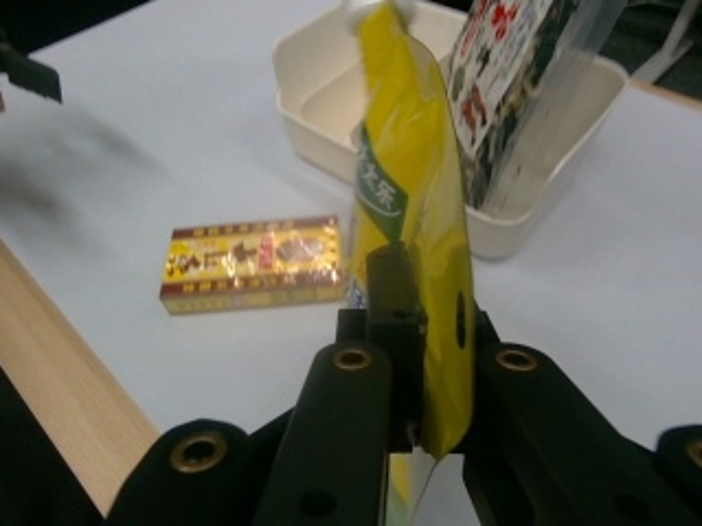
**Point <154, 174> closer than 10 inches to the lens?**
No

**Point <485, 112> closer than 20 inches to the lens?**
Yes

**Point <503, 419> closer than 1 inch to the lens?**
No

**Point <643, 288> closer than 30 inches to the lens?**
Yes

**Point <369, 406> closer than 4 inches to the lens?**
Yes

**Point <102, 463> closer than 5 inches to the lens?**
No

**how far away is point <369, 406> from point <643, 288>
[inches]**
13

